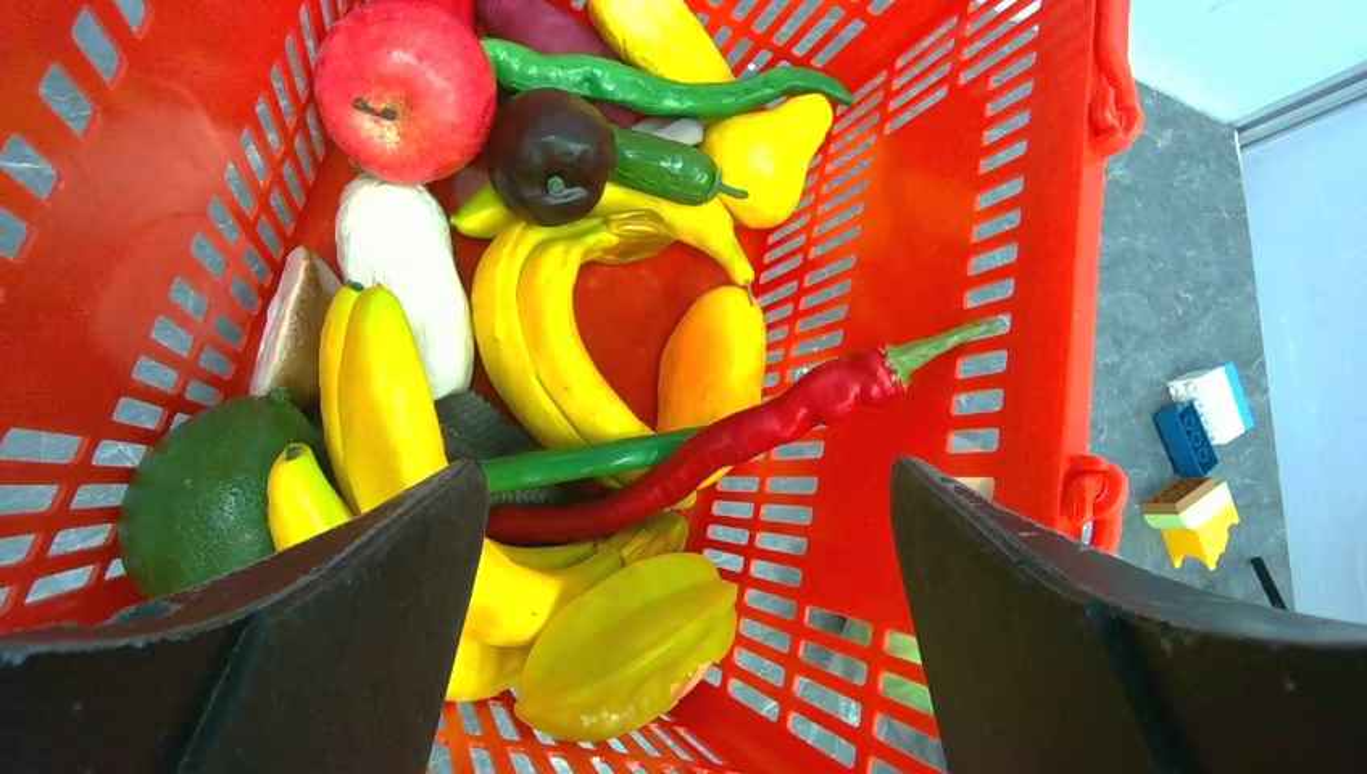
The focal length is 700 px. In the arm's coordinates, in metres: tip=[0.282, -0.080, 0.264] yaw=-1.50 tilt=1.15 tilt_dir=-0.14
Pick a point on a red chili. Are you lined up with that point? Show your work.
Red chili: at (856, 379)
Going straight down, the gripper lands at: (509, 513)
Error right in the picture ≈ 0.117 m
Error up in the picture ≈ 0.050 m
Picture right, in the arm's axes = (cos(yaw), sin(yaw)) = (cos(-1.50), sin(-1.50)) = (0.071, -0.997)
Picture up, in the arm's axes = (-sin(yaw), cos(yaw)) = (0.997, 0.071)
Move = error right * picture right + error up * picture up = 0.117 * (0.071, -0.997) + 0.050 * (0.997, 0.071) = (0.058, -0.113) m
Target = tip + move = (0.282, -0.080) + (0.058, -0.113) = (0.340, -0.193) m
Distance to move = sqrt(0.058^2 + (-0.113)^2) = 0.127 m
Lined up (within 0.02 m)? 0.127 >= 0.02, so no
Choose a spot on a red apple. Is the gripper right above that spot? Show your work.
Red apple: at (405, 89)
Going straight down, the gripper lands at: (509, 513)
Error right in the picture ≈ -0.062 m
Error up in the picture ≈ 0.173 m
Picture right, in the arm's axes = (cos(yaw), sin(yaw)) = (cos(-1.50), sin(-1.50)) = (0.071, -0.997)
Picture up, in the arm's axes = (-sin(yaw), cos(yaw)) = (0.997, 0.071)
Move = error right * picture right + error up * picture up = -0.062 * (0.071, -0.997) + 0.173 * (0.997, 0.071) = (0.168, 0.074) m
Target = tip + move = (0.282, -0.080) + (0.168, 0.074) = (0.450, -0.006) m
Distance to move = sqrt(0.168^2 + 0.074^2) = 0.184 m
Lined up (within 0.02 m)? 0.184 >= 0.02, so no
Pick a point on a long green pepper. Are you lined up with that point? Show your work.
Long green pepper: at (590, 76)
Going straight down, the gripper lands at: (509, 513)
Error right in the picture ≈ 0.028 m
Error up in the picture ≈ 0.230 m
Picture right, in the arm's axes = (cos(yaw), sin(yaw)) = (cos(-1.50), sin(-1.50)) = (0.071, -0.997)
Picture up, in the arm's axes = (-sin(yaw), cos(yaw)) = (0.997, 0.071)
Move = error right * picture right + error up * picture up = 0.028 * (0.071, -0.997) + 0.230 * (0.997, 0.071) = (0.231, -0.012) m
Target = tip + move = (0.282, -0.080) + (0.231, -0.012) = (0.513, -0.092) m
Distance to move = sqrt(0.231^2 + (-0.012)^2) = 0.231 m
Lined up (within 0.02 m)? 0.231 >= 0.02, so no
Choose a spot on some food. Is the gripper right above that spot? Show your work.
Food: at (395, 253)
Going straight down, the gripper lands at: (509, 513)
Error right in the picture ≈ -0.059 m
Error up in the picture ≈ 0.118 m
Picture right, in the arm's axes = (cos(yaw), sin(yaw)) = (cos(-1.50), sin(-1.50)) = (0.071, -0.997)
Picture up, in the arm's axes = (-sin(yaw), cos(yaw)) = (0.997, 0.071)
Move = error right * picture right + error up * picture up = -0.059 * (0.071, -0.997) + 0.118 * (0.997, 0.071) = (0.113, 0.067) m
Target = tip + move = (0.282, -0.080) + (0.113, 0.067) = (0.395, -0.013) m
Distance to move = sqrt(0.113^2 + 0.067^2) = 0.131 m
Lined up (within 0.02 m)? 0.131 >= 0.02, so no
